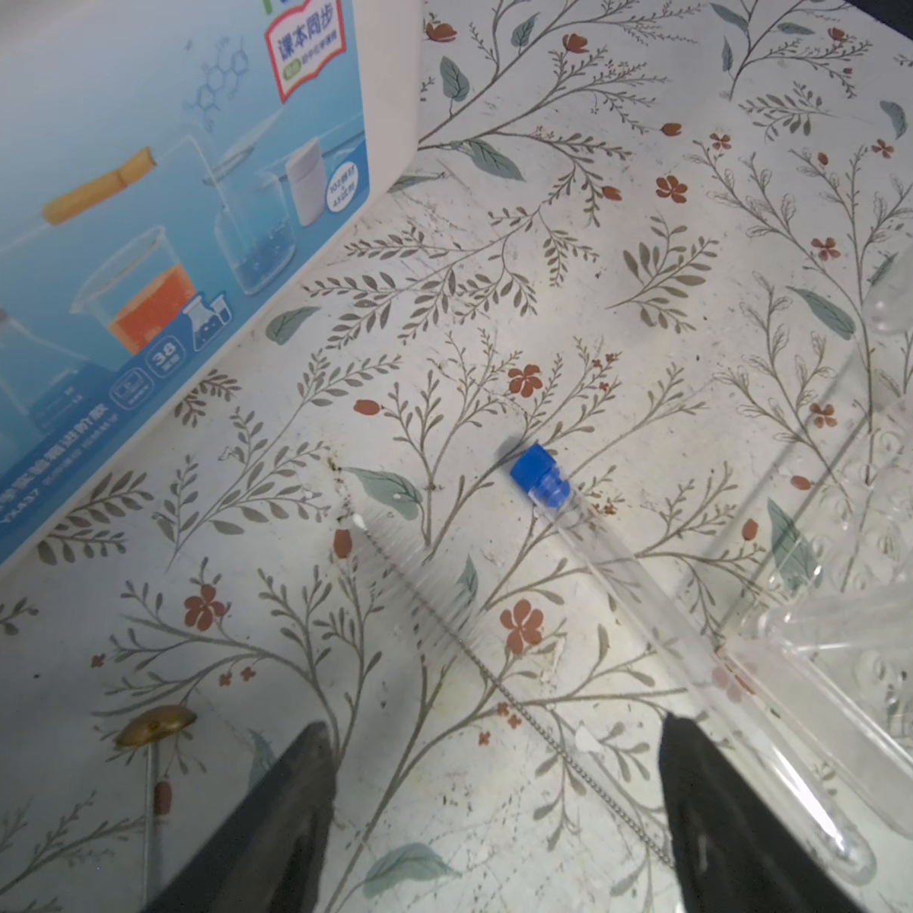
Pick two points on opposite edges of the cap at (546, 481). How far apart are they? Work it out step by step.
Physical span ~ 2.2 cm
Edges: (521, 456), (566, 501)
Apparent span = sqrt((566 - 521)**2 + (501 - 456)**2) = 64 px
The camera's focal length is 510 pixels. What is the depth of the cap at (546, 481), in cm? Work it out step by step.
Depth = focal length * physical span / apparent span = 510 * 2.2 / 64 = 17.5 cm
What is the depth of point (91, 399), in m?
0.148
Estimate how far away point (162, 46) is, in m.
0.112
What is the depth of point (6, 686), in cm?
15.7
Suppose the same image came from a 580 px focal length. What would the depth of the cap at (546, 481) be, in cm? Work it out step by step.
Depth = focal length * physical span / apparent span = 580 * 2.2 / 64 = 19.9 cm
